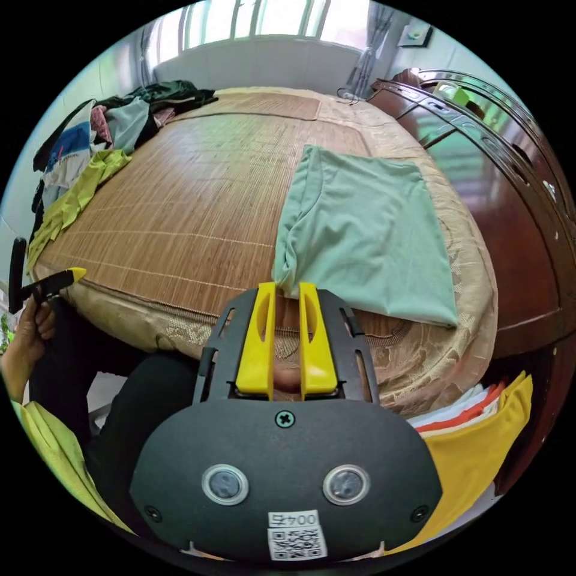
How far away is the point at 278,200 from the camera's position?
281 millimetres

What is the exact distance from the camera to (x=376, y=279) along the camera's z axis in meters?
0.21

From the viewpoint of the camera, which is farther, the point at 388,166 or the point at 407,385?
the point at 388,166

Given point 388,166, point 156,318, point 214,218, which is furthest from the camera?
point 388,166

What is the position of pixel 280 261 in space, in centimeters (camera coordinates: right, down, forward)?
(-0.7, -4.0, 21.3)

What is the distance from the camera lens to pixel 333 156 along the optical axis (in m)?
0.30

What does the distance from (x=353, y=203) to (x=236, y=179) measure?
0.23m

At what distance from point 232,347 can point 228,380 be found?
0.02m

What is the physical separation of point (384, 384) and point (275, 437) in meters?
0.25

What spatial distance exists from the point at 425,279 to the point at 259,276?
10.54 inches

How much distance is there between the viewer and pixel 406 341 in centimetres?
20.8

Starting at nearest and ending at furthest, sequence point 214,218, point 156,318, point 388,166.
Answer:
point 156,318 → point 214,218 → point 388,166

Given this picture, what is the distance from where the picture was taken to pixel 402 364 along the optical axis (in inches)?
8.13

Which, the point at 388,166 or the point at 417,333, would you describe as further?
the point at 388,166

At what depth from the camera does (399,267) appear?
0.23m

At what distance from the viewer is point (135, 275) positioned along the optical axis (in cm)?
20.4

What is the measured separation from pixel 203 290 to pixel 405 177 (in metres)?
0.53

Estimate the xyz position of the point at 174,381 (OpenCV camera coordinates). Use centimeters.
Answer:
(-14.9, 11.8, 17.6)

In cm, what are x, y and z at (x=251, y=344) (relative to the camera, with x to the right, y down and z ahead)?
(-1.6, 2.4, 7.5)

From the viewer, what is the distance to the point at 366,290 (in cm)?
20.8

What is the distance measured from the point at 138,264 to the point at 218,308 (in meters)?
0.17

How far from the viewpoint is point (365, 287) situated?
210 mm
